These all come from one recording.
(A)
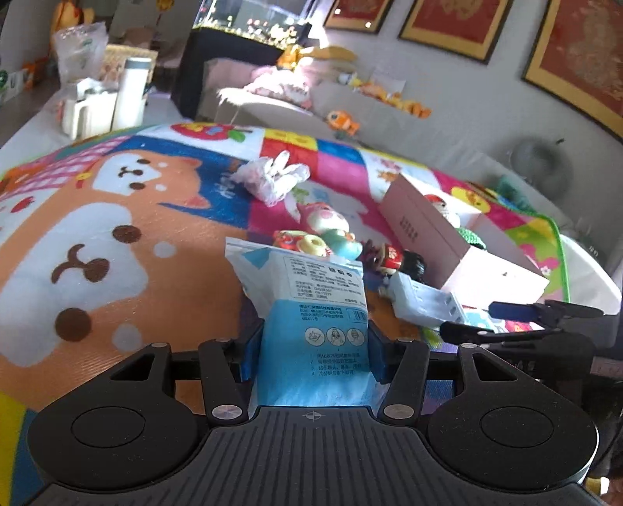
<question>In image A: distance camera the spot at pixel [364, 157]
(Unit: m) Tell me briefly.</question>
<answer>I'd estimate 0.550 m.</answer>
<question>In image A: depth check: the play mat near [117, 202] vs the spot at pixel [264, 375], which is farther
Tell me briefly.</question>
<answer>The play mat near [117, 202], by depth.</answer>
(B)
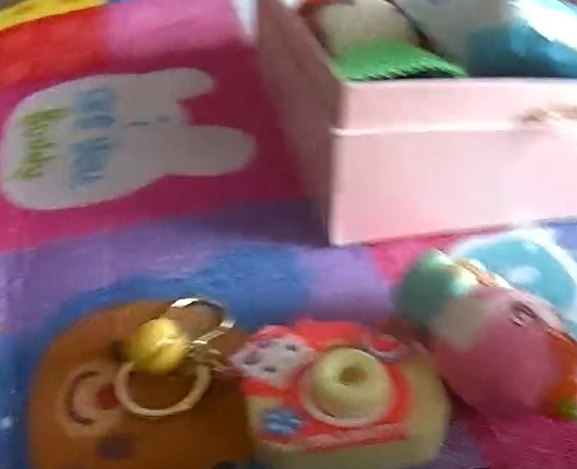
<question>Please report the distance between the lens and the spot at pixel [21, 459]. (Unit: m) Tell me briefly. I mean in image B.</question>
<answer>It's roughly 0.165 m from the lens.</answer>
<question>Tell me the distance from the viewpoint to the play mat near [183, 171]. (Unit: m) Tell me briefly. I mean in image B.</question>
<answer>0.288 m, roughly.</answer>
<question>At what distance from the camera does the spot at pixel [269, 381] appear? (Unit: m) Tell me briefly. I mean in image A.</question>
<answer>It's roughly 0.105 m from the lens.</answer>
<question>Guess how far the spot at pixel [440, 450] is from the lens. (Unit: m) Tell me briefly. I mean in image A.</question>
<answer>Depth: 0.046 m.</answer>
